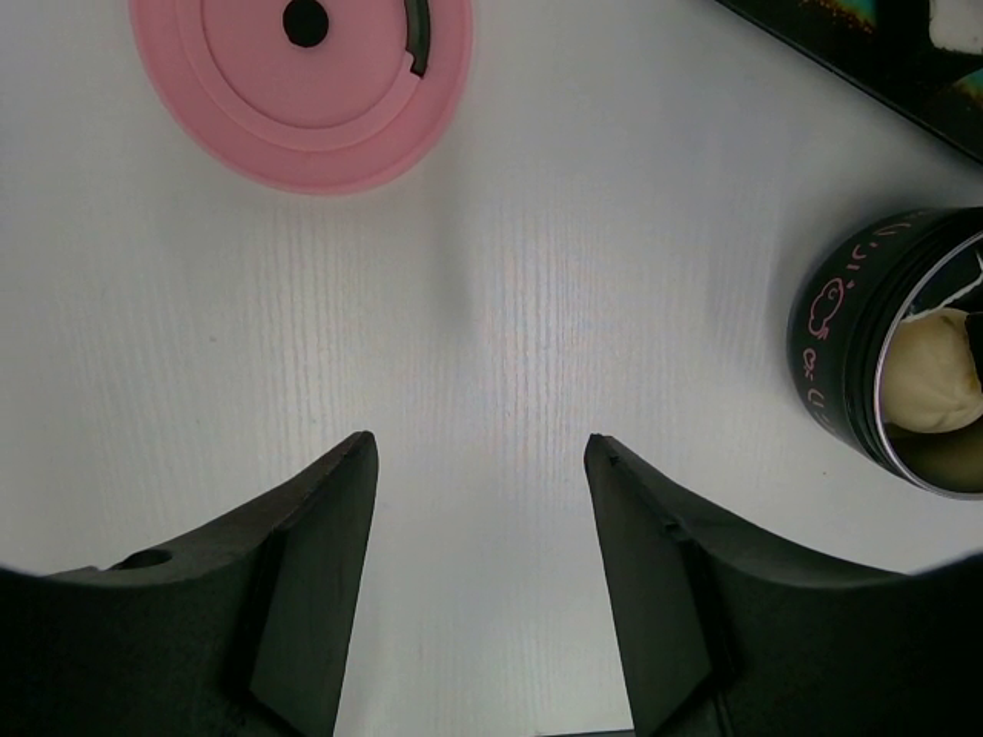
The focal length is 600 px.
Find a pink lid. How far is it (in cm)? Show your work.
Location: (315, 95)
Endpoints: (160, 96), (460, 96)
Size in pixels = 460 - 160 = 300 px
True size ≈ 11.0 cm
Depth = focal length · true size / size in pixels = 600 · 11.0 / 300 = 22.0 cm
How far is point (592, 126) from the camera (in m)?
0.25
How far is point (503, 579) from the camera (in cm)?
31.0
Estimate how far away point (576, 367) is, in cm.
28.2
